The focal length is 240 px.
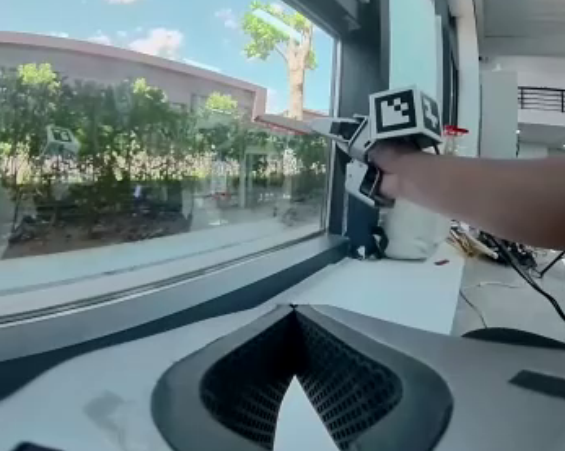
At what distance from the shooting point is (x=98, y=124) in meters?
0.273

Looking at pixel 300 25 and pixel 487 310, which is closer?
pixel 300 25

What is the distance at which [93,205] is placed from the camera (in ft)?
0.988

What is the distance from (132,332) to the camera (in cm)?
26.7

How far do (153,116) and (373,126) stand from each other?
319 mm

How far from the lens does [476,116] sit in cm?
218.9

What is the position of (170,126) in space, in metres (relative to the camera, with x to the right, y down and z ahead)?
(-0.180, -0.153, 0.348)

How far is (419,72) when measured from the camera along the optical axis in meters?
1.113

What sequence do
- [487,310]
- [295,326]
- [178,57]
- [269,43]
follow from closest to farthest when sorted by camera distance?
[295,326] < [178,57] < [269,43] < [487,310]

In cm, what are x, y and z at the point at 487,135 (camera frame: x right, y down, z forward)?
(234.6, -94.0, 216.7)

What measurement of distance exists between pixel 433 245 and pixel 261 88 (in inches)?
23.75

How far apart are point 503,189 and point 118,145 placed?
1.615ft

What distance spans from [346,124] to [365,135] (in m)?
0.047

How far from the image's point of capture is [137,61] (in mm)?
278

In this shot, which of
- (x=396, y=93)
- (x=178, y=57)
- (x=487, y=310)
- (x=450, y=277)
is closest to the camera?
(x=396, y=93)

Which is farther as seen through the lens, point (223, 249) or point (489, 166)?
point (223, 249)

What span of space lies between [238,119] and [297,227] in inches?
12.50

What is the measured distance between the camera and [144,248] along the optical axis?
37.2 centimetres

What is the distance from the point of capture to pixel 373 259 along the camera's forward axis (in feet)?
2.136

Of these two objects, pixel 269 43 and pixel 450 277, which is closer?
pixel 269 43

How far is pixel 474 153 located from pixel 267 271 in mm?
3039

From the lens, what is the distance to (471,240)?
73.8cm

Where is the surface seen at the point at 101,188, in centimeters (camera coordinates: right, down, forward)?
(-25.7, -4.5, 30.3)
